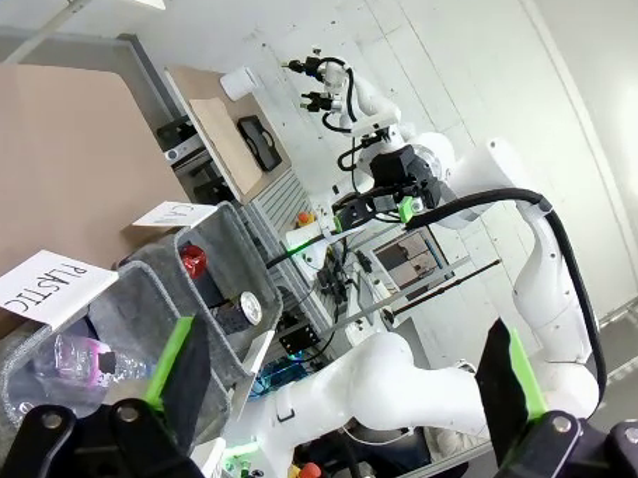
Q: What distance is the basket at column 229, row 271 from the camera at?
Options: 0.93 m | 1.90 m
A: 0.93 m
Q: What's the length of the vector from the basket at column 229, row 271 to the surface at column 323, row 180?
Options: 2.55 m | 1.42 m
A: 2.55 m
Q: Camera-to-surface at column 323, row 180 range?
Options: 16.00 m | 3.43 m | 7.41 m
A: 3.43 m
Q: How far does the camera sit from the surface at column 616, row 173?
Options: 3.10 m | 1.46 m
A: 3.10 m
